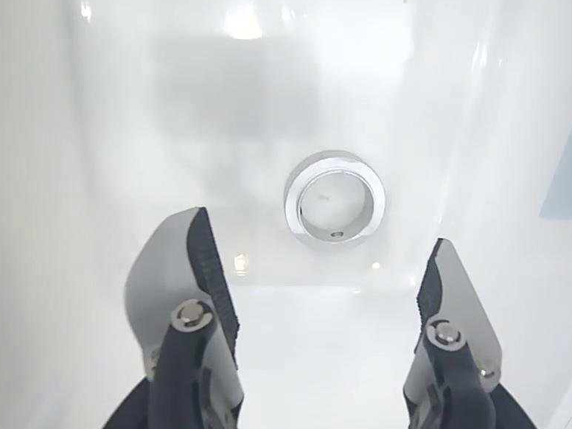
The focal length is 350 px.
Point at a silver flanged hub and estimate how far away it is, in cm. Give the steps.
Position in the image: (333, 192)
Edge pixels: (284, 199), (385, 199)
Size in the image = 385 - 284 = 101 px
True size ≈ 5.0 cm
Depth = focal length * true size / size in the image = 350 * 5.0 / 101 = 17.3 cm
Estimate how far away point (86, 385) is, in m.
0.212
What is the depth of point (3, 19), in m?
0.128
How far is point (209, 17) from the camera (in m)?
0.140
